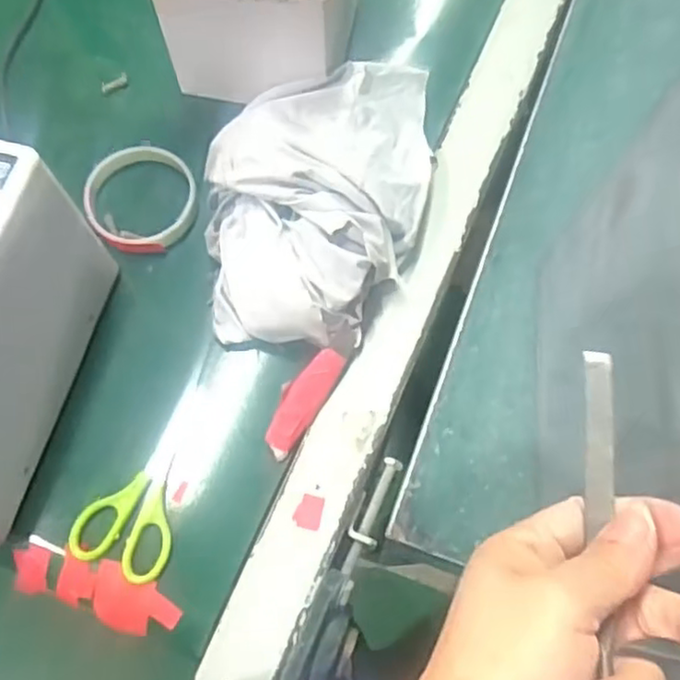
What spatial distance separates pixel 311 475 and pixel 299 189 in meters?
0.192

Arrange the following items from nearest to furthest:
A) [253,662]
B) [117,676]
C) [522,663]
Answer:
1. [522,663]
2. [253,662]
3. [117,676]

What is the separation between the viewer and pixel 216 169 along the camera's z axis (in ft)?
1.570

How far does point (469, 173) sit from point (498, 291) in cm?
9.8

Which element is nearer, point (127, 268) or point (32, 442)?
point (32, 442)

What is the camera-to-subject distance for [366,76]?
0.515 m

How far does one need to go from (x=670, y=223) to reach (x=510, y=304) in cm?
20.4

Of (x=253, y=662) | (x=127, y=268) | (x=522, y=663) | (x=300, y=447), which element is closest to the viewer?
(x=522, y=663)

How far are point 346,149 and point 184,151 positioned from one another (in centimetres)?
15.4

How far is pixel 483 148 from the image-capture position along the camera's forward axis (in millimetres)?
545

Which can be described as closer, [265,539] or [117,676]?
[265,539]

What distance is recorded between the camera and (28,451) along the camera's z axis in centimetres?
44.0

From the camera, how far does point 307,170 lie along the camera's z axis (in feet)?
1.491

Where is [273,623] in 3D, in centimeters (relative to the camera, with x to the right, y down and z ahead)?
(-4.2, 17.7, 42.5)

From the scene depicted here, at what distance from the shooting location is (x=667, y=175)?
1.048 feet

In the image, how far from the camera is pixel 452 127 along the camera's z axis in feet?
1.811

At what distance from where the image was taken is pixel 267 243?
45.8 centimetres

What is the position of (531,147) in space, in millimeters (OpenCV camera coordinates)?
(159, -160, 563)

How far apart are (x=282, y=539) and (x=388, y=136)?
30.4 cm

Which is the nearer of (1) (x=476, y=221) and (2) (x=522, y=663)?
(2) (x=522, y=663)

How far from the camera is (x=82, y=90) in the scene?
570mm

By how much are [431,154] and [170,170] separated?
0.667 ft

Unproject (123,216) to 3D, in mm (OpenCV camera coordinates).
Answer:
(-165, -94, 525)
